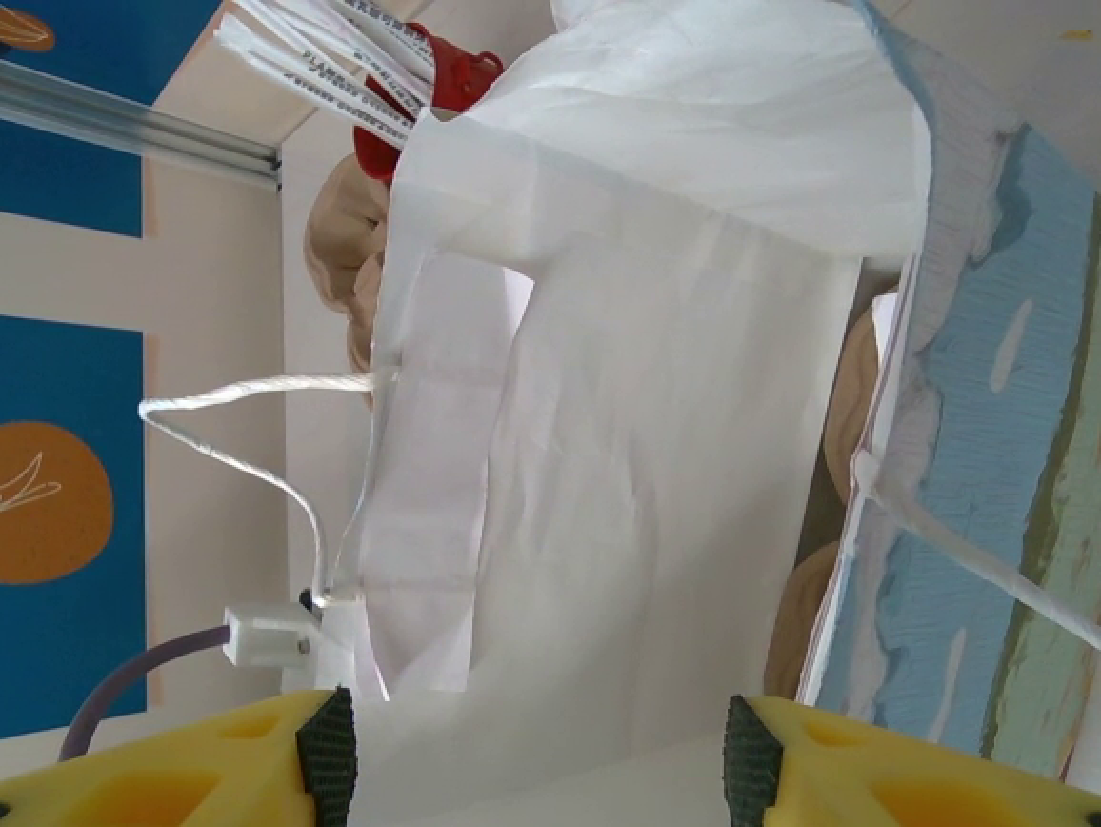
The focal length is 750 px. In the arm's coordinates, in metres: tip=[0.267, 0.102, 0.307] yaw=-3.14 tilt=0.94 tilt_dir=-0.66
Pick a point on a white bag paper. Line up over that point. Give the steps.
White bag paper: at (648, 380)
Spot straight below the gripper: (802, 651)
Error right in the picture: about -0.094 m
Error up in the picture: about 0.069 m
Picture right, in the arm's axes = (cos(yaw), sin(yaw)) = (cos(-3.14), sin(-3.14)) = (-1.000, -0.002)
Picture up, in the arm's axes = (-sin(yaw), cos(yaw)) = (0.002, -1.000)
Move = error right * picture right + error up * picture up = -0.094 * (-1.000, -0.002) + 0.069 * (0.002, -1.000) = (0.094, -0.069) m
Target = tip + move = (0.267, 0.102) + (0.094, -0.069) = (0.361, 0.033) m
Length of the move = sqrt(0.094^2 + (-0.069)^2) = 0.117 m
Already lined up (within 0.02 m)? 0.117 >= 0.02, so no
